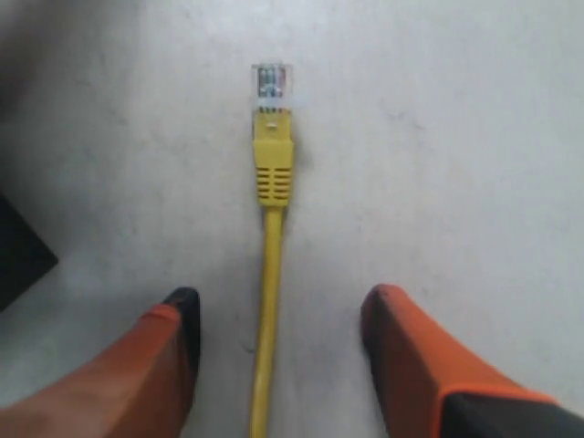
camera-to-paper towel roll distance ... not in the image
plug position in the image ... column 271, row 84
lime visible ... no
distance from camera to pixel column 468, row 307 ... 5.2 inches
